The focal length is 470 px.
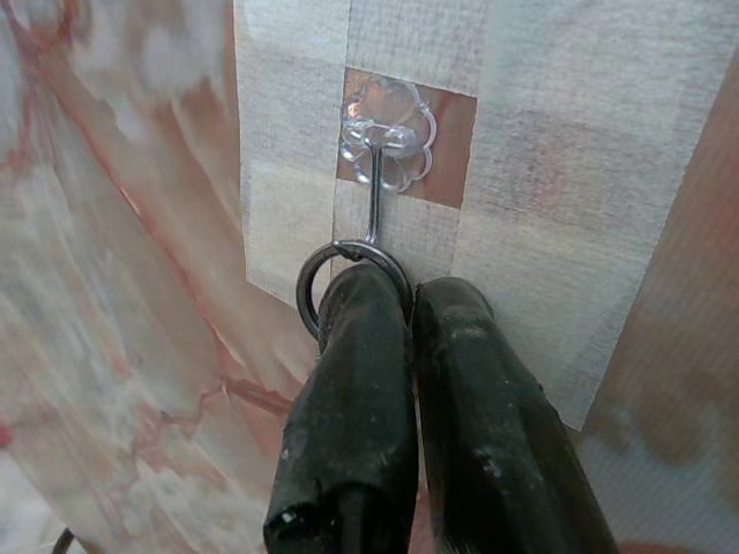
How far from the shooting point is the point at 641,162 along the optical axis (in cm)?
7.6

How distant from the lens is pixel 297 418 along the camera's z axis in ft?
0.213

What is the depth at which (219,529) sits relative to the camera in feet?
0.864

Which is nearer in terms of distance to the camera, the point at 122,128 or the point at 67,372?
the point at 122,128

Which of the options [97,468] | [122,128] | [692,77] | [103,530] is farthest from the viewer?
[103,530]

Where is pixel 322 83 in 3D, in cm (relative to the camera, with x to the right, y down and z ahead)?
(-1.0, -4.2, 10.4)

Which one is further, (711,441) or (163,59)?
(163,59)

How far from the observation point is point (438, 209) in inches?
3.95

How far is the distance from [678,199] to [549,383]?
47 millimetres

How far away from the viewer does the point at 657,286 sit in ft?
0.269

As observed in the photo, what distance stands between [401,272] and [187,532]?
0.946 ft

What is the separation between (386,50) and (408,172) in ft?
0.082

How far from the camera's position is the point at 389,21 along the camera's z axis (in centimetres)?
9.1

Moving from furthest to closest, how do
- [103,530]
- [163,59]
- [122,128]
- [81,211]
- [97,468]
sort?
[103,530] > [97,468] > [81,211] > [122,128] > [163,59]

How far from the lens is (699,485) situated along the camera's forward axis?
0.302ft

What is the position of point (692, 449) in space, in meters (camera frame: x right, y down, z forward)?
(0.065, 0.036, 0.090)

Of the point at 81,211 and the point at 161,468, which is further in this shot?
the point at 161,468

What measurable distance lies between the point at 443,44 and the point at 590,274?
52 mm

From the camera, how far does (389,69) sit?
9.5 centimetres

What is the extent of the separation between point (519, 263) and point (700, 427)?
46 mm

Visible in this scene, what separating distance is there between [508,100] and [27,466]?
0.770m

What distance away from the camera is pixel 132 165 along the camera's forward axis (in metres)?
0.165

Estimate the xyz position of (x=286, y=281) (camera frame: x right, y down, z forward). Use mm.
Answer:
(-23, 3, 138)
